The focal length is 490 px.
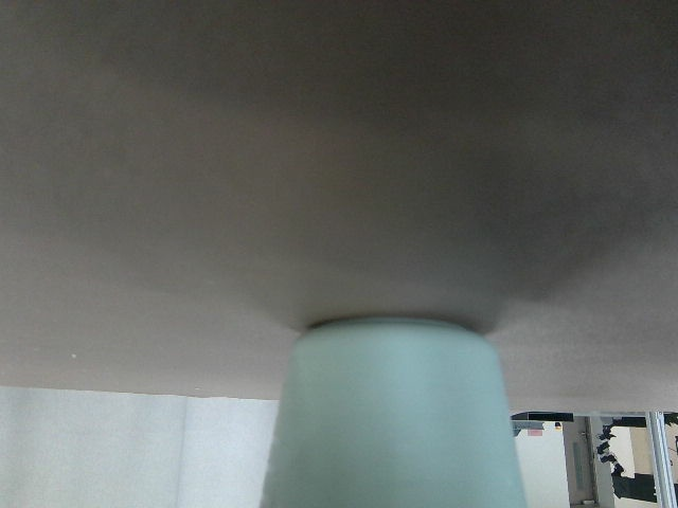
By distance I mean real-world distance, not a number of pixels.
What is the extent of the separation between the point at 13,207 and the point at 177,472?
4.380 ft

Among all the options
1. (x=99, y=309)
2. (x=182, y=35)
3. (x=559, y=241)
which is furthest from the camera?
(x=99, y=309)

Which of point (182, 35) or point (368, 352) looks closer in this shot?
point (182, 35)

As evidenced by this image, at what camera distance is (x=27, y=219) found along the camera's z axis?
0.224 feet

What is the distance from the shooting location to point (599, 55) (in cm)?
3.5

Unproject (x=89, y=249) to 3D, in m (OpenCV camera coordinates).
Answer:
(-0.040, -0.001, 0.080)

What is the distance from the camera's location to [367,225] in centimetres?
6.6

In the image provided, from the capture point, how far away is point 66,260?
0.284 ft

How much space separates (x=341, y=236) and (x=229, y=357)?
16.5 cm

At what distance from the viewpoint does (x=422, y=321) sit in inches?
4.63

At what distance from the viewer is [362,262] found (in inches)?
3.22

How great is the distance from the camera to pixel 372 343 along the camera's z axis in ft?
0.366

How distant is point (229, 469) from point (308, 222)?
139.0 cm

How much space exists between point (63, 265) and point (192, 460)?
1.313 m

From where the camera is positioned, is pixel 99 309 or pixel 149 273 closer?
pixel 149 273

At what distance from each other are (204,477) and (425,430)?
132.7cm

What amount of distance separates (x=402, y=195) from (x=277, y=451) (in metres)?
0.078

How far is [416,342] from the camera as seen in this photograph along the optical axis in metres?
0.112

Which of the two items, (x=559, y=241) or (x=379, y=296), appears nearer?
(x=559, y=241)

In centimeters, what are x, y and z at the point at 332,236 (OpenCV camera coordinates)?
(-0.1, -0.3, 7.0)

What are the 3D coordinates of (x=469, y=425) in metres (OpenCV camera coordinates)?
(0.028, 0.036, 0.105)

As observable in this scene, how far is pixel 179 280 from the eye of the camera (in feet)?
0.316

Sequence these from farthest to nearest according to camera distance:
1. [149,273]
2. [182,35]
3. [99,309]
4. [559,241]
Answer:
[99,309]
[149,273]
[559,241]
[182,35]
